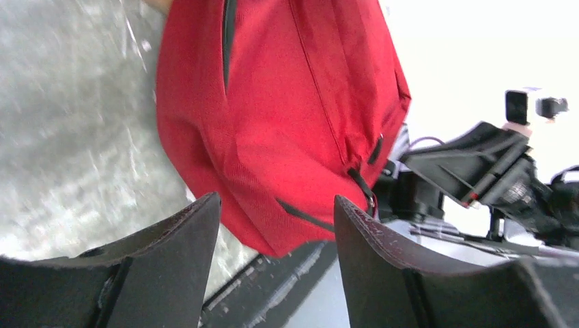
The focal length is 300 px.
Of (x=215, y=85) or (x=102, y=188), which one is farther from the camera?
(x=102, y=188)

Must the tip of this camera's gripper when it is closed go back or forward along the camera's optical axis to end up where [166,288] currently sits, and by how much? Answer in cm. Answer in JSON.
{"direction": "back", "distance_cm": 6.5}

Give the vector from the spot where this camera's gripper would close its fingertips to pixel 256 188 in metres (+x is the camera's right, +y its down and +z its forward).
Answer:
(-0.018, -0.001, 0.069)

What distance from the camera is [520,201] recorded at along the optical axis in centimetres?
34.1

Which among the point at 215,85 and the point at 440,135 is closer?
the point at 215,85

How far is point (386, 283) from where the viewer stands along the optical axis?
7.0 cm

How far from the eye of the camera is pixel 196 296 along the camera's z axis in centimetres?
11.2

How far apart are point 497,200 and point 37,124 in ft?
1.455

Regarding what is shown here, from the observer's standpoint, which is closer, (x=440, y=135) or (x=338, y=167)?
(x=338, y=167)

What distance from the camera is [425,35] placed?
0.646 meters

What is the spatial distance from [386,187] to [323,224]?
0.292 metres

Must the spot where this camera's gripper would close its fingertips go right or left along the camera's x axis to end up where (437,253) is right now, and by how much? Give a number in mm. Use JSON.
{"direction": "right", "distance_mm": 45}

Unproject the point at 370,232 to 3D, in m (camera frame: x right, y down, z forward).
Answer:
(0.026, 0.021, 0.094)

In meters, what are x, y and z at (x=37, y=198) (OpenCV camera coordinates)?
(-0.174, 0.023, 0.201)

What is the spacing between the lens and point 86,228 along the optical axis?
0.225 m

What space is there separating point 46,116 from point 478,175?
0.415 meters

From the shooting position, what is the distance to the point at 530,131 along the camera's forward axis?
33.3cm

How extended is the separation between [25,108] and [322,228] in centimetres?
23.8

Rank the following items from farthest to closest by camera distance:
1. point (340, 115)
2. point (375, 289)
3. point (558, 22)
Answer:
point (558, 22) → point (340, 115) → point (375, 289)

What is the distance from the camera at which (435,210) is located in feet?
1.558

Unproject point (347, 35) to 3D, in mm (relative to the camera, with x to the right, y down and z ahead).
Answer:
(64, -140, 316)

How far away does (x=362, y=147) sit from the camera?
37.7 cm

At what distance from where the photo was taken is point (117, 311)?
0.061m

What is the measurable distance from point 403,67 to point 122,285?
2.481ft

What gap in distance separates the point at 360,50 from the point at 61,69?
10.79 inches

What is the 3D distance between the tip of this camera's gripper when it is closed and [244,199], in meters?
0.079

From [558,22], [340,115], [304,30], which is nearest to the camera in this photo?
[304,30]
